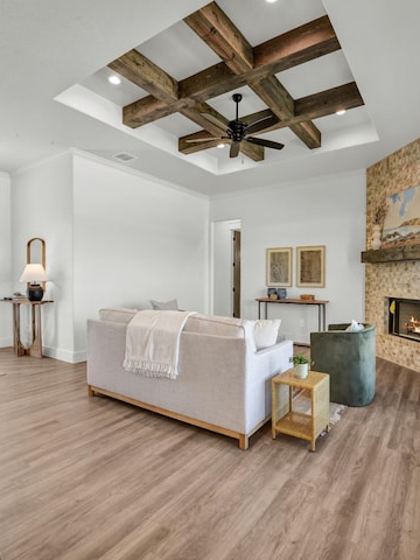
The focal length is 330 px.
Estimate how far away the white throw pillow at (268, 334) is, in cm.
270.5
